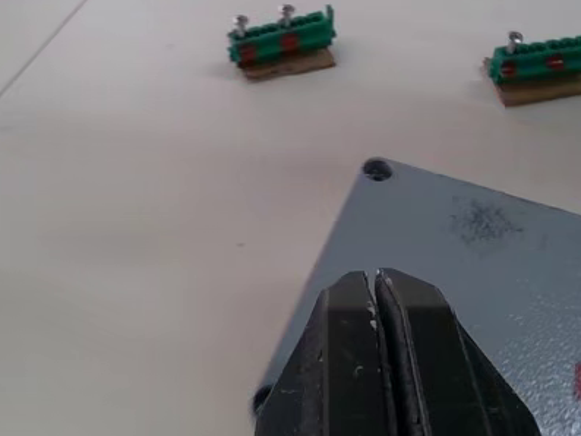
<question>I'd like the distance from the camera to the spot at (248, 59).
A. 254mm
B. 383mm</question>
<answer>A. 254mm</answer>
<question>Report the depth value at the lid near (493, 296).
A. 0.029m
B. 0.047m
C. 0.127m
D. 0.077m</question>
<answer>C. 0.127m</answer>
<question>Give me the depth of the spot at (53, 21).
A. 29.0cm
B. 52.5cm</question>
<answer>A. 29.0cm</answer>
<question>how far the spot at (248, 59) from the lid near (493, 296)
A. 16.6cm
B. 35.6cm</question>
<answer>A. 16.6cm</answer>
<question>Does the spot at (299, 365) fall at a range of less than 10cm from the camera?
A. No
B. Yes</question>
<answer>B. Yes</answer>
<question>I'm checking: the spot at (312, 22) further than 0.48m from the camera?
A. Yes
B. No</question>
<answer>B. No</answer>
